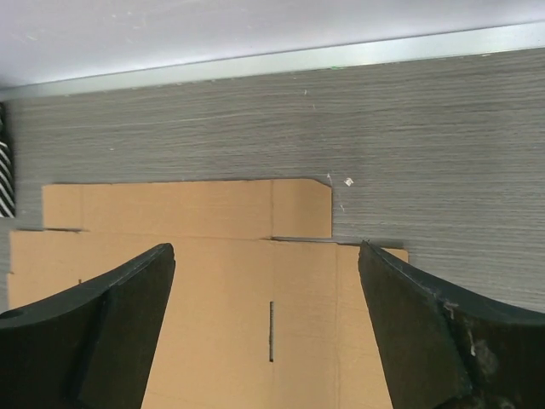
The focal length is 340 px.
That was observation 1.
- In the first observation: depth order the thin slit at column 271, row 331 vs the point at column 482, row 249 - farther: The thin slit at column 271, row 331
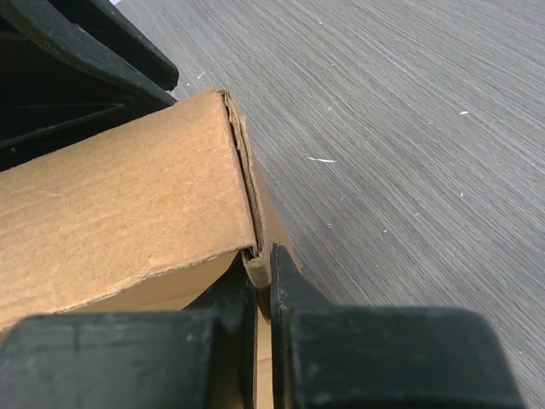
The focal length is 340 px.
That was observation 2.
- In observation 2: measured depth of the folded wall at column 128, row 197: 9.5 cm
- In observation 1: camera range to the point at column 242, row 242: 34.3 cm
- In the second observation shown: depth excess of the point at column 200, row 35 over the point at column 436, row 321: 37.8 cm
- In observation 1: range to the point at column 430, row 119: 28.5 cm
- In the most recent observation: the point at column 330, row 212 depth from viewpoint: 27.1 cm
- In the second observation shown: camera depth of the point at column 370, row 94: 30.8 cm
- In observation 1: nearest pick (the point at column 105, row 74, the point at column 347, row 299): The point at column 347, row 299
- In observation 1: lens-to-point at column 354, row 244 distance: 30.6 cm
